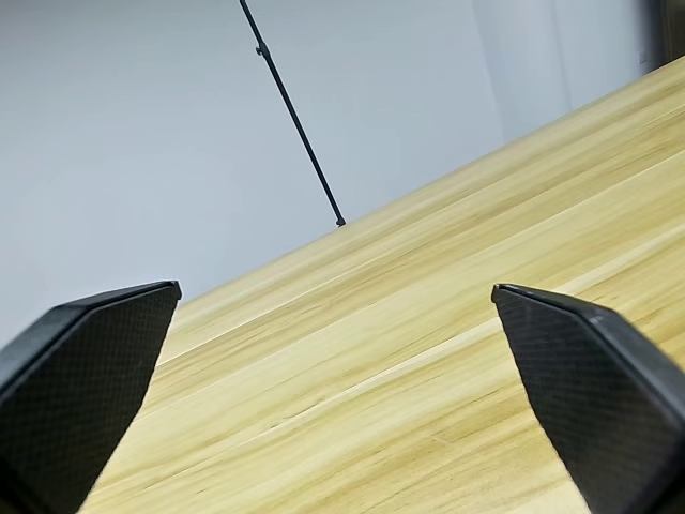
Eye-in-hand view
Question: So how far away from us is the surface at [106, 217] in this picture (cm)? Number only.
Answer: 98.8

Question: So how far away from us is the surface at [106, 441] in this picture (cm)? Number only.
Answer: 6.4

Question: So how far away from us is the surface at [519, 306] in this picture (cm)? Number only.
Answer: 8.4

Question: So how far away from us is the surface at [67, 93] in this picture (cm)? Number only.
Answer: 87.4

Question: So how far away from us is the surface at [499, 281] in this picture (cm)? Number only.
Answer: 38.8

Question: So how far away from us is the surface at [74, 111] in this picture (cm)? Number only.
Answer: 88.9

